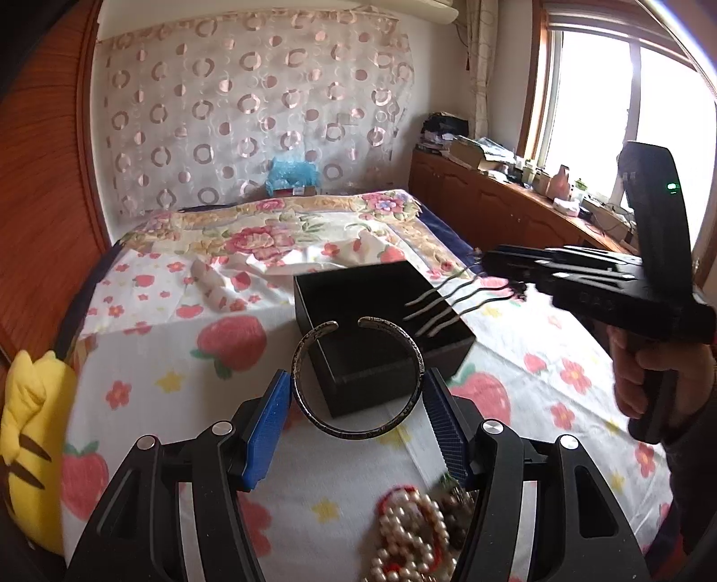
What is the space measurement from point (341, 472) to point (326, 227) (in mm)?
1025

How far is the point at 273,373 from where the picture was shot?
0.781ft

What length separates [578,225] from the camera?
94.7cm

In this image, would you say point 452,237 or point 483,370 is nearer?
point 483,370

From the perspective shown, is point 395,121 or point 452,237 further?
point 395,121

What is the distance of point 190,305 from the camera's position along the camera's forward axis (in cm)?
65.7

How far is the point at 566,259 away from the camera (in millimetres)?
166

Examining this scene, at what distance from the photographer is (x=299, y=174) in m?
1.769

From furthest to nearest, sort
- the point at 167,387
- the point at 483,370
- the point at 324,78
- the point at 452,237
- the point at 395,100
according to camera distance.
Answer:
the point at 395,100
the point at 324,78
the point at 452,237
the point at 483,370
the point at 167,387

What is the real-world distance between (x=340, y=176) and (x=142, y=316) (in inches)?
69.05

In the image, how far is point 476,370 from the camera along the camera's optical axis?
258 millimetres

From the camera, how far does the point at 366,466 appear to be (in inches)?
7.09

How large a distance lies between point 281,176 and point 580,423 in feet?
6.638

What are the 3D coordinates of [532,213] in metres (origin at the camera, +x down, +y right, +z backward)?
(-0.473, 0.911, -1.173)

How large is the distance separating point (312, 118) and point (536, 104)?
160.1 centimetres

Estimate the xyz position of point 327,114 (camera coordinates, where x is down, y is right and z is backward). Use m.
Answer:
(-1.343, -0.213, -1.605)

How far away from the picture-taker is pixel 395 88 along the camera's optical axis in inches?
62.07
